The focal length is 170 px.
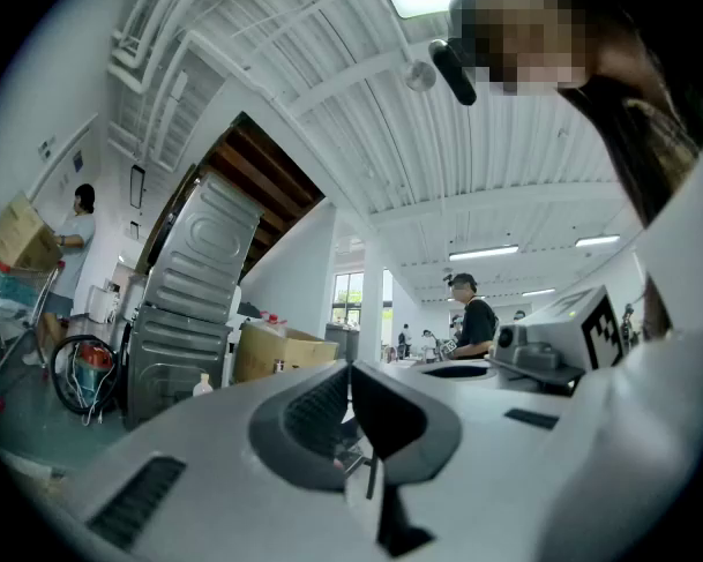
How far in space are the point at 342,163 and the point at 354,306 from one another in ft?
9.785

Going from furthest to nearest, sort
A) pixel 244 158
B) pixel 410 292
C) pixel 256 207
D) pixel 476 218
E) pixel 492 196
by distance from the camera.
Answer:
pixel 410 292 → pixel 476 218 → pixel 492 196 → pixel 244 158 → pixel 256 207

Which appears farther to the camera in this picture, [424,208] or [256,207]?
[424,208]

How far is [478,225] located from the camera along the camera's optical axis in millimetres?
2345

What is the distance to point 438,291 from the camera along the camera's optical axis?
4.556 metres

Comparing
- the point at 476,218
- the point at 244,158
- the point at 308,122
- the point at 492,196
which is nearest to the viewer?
the point at 308,122

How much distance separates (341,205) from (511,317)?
542.8 centimetres

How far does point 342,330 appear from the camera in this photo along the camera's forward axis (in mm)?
2059

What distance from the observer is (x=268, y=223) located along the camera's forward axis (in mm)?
1927

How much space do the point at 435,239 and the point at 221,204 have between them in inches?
120.27

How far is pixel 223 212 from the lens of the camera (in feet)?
2.874

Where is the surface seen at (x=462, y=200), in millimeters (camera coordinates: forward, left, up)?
(1837, -1385, 1004)

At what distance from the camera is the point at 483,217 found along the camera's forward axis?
2.162 m

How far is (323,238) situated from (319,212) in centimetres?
43.9

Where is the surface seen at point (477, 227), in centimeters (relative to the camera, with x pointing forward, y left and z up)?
(240.2, -204.8, 85.5)

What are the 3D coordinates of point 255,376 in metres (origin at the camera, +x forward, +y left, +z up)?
(0.956, 0.610, -0.616)

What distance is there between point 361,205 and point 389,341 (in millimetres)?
3822

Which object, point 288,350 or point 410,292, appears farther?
point 410,292

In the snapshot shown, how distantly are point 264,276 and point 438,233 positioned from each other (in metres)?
2.756

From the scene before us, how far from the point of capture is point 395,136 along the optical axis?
4.315ft

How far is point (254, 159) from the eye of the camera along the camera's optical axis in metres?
1.375

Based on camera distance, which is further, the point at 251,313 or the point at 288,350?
the point at 251,313

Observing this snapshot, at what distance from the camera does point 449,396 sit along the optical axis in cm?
5.7
